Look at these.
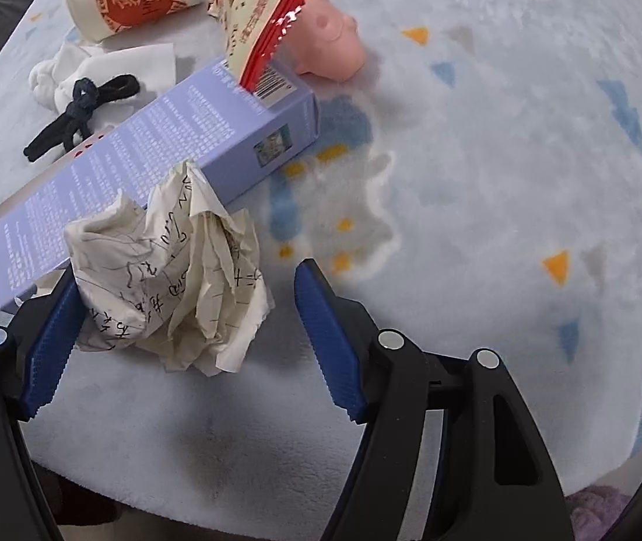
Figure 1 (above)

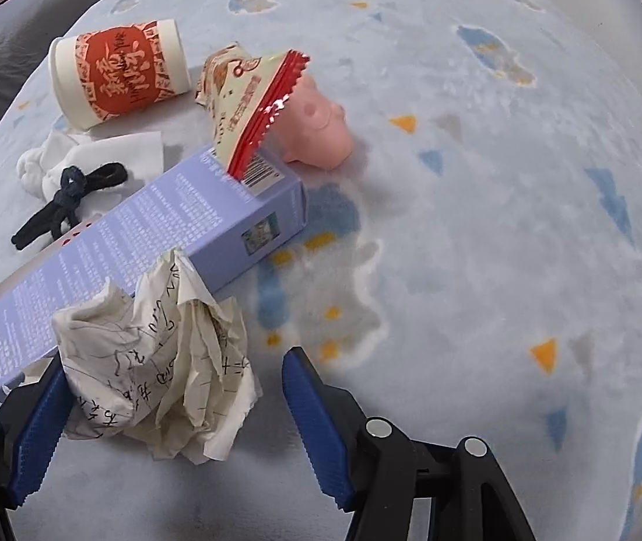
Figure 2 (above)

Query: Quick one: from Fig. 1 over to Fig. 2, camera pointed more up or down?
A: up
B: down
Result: A: up
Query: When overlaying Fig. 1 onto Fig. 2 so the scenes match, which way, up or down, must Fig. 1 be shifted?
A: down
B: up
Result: A: down
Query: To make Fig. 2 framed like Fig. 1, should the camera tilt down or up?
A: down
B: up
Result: A: down
